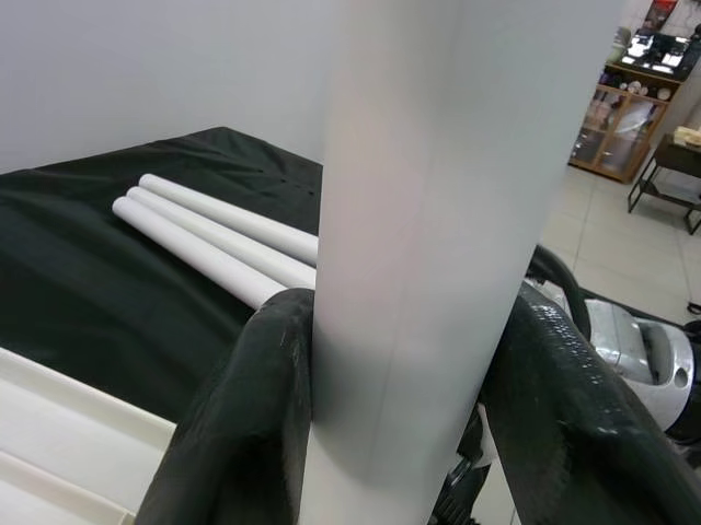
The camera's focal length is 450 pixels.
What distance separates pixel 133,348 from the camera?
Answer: Its depth is about 36.4 cm.
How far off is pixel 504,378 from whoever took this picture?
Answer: Close to 7.5 cm.
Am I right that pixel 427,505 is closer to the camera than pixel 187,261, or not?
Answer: Yes
